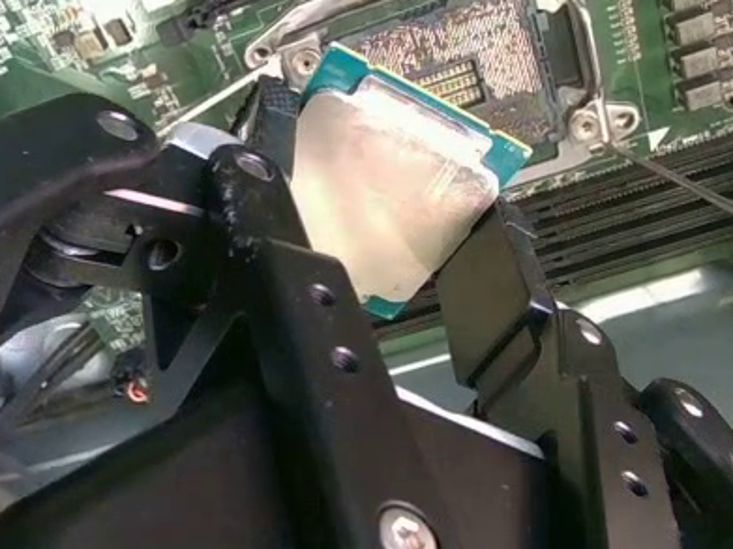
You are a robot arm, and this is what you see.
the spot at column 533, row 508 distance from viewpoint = 0.086 m
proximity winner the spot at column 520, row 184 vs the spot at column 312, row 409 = The spot at column 312, row 409
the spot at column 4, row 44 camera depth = 0.204 m
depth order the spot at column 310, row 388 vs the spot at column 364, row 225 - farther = The spot at column 364, row 225
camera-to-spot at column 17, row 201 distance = 0.079 m
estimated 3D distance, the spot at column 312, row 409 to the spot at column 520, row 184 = 0.177 m
